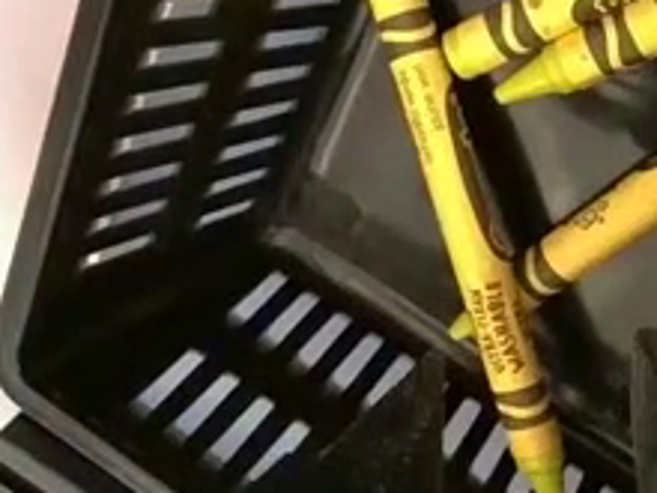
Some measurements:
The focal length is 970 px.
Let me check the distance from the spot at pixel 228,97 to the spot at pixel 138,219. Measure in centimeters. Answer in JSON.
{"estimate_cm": 2.2}

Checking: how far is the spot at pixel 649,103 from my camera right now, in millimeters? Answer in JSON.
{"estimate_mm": 142}

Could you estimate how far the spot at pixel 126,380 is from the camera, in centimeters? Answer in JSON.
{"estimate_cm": 15.1}

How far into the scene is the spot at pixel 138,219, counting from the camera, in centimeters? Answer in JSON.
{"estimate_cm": 14.7}

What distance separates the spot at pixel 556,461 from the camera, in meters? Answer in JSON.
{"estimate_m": 0.151}

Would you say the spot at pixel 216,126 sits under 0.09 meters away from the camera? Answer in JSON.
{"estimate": false}

